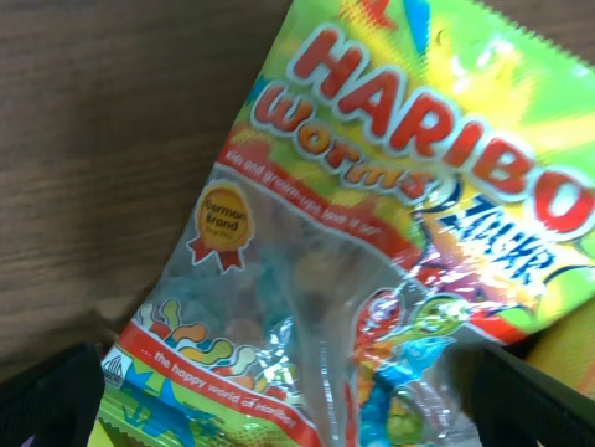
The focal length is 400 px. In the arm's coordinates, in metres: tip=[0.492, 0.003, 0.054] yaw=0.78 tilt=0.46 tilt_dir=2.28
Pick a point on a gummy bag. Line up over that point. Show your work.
Gummy bag: at (441, 190)
Going straight down, the gripper lands at: (276, 327)
Error right in the picture ≈ 0.051 m
Error up in the picture ≈ 0.045 m
Picture right, in the arm's axes = (cos(yaw), sin(yaw)) = (cos(0.78), sin(0.78)) = (0.711, 0.703)
Picture up, in the arm's axes = (-sin(yaw), cos(yaw)) = (-0.703, 0.711)
Move = error right × picture right + error up × picture up = 0.051 × (0.711, 0.703) + 0.045 × (-0.703, 0.711) = (0.005, 0.068) m
Goal = tip + move = (0.492, 0.003) + (0.005, 0.068) = (0.497, 0.071) m
Distance to move = √(0.005² + 0.068²) = 0.068 m
Lined up before the move (within 0.02 m)? 0.068 ≥ 0.02, so no
